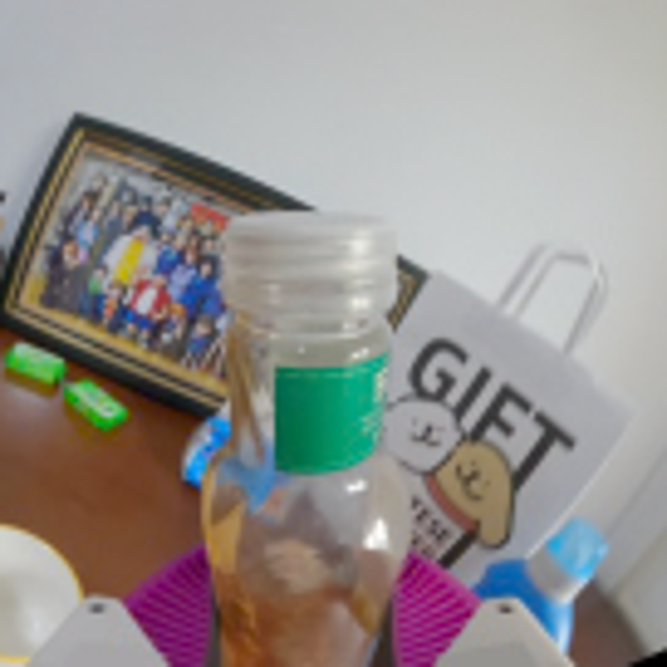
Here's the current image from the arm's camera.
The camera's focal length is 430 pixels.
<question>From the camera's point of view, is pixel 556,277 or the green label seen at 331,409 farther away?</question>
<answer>pixel 556,277</answer>
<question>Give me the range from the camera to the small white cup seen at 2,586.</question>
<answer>about 18.2 cm</answer>
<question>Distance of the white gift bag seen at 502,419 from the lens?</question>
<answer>about 42.5 cm</answer>
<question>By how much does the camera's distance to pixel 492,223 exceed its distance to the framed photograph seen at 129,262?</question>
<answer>about 12.4 cm</answer>
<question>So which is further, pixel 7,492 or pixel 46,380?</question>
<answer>pixel 46,380</answer>
